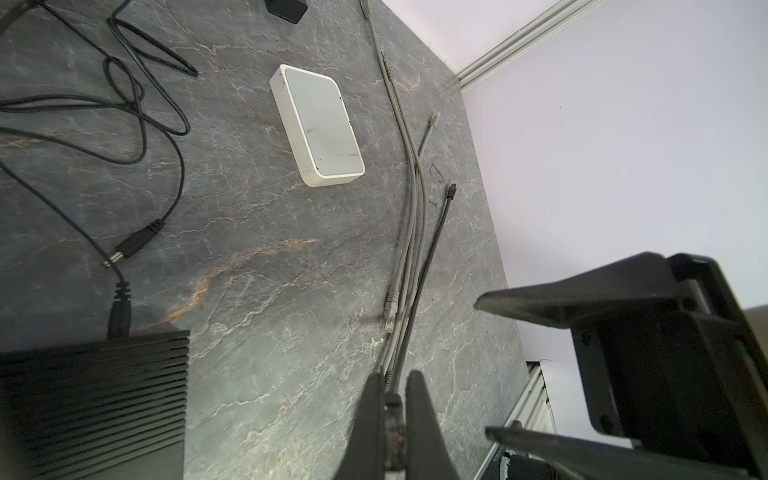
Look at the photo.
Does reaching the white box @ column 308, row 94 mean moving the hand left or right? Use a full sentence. To line up with the white box @ column 308, row 94, the gripper must shift left.
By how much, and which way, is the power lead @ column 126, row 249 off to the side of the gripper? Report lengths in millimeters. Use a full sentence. Measured left/right from the fingertips, the power lead @ column 126, row 249 sits 146 mm to the left.
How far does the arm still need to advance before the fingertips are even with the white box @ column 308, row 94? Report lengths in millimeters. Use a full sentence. The axial distance from the jaws to the white box @ column 308, row 94 is 231 mm.
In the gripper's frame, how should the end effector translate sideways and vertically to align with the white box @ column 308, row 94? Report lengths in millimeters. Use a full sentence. Aligning the claw with the white box @ column 308, row 94 in the end effector's frame takes 74 mm to the left and 85 mm up.
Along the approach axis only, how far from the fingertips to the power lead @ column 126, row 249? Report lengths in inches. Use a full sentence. Ignoring sideways offset, the power lead @ column 126, row 249 is ahead of the fingertips along the tool axis by 2.9 in.
